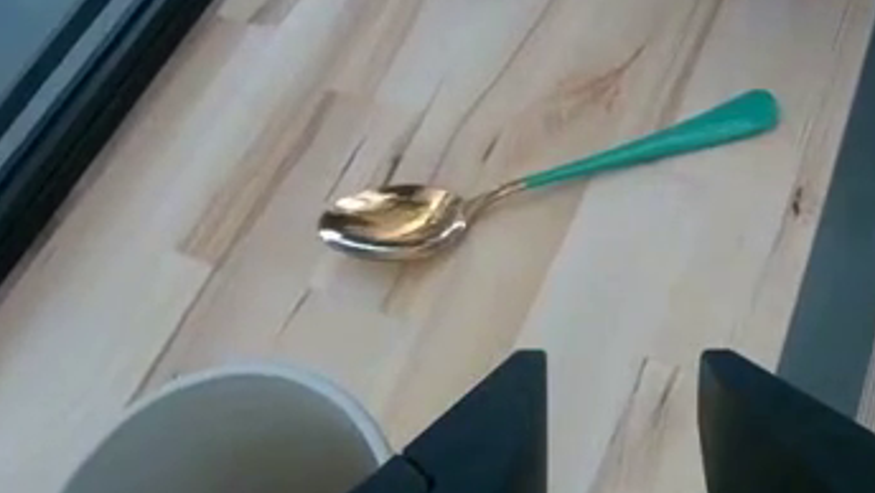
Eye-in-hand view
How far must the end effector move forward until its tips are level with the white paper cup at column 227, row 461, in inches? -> 2.4
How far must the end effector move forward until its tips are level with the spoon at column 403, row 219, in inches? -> 7.8
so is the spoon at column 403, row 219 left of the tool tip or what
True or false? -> True.
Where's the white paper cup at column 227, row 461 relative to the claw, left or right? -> left
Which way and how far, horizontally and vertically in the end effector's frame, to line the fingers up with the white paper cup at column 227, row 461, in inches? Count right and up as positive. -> [-3.3, -2.1]
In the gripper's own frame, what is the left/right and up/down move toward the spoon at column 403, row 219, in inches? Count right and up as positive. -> [-2.6, -1.6]
